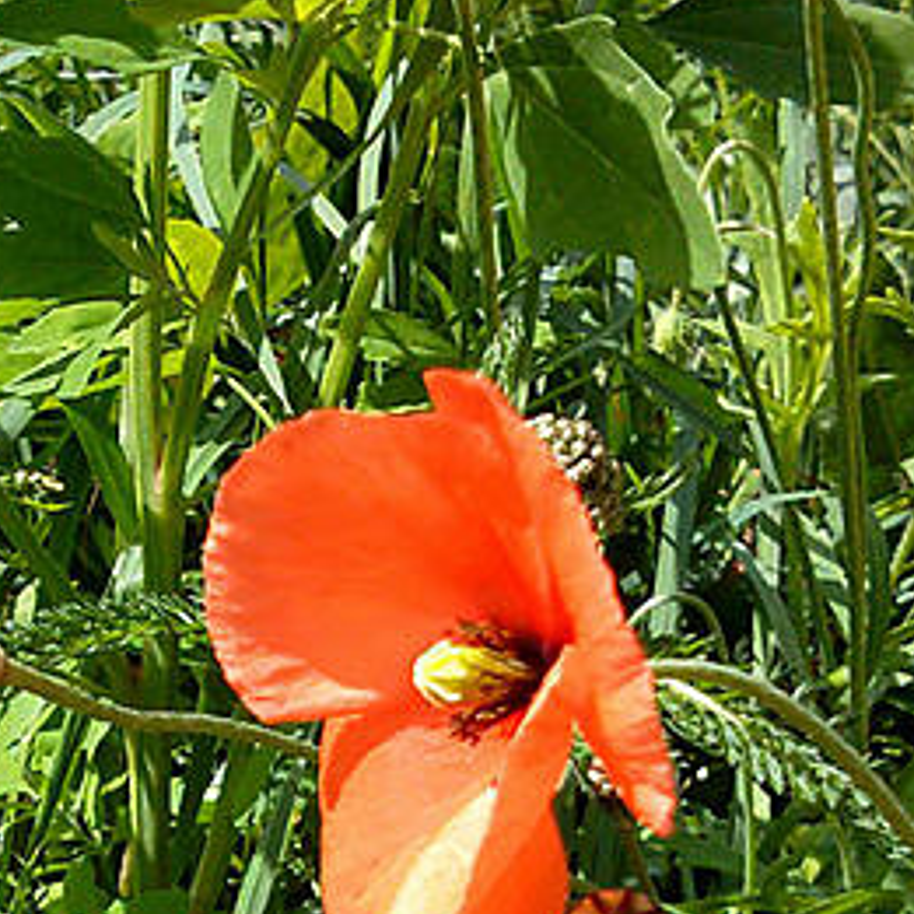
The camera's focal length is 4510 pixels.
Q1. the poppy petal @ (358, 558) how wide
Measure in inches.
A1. 1.2 inches

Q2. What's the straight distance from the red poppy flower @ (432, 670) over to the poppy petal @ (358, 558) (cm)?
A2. 1.1 centimetres

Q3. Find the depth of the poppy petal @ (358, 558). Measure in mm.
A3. 372 millimetres

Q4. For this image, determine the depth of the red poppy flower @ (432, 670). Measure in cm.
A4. 37.3 centimetres

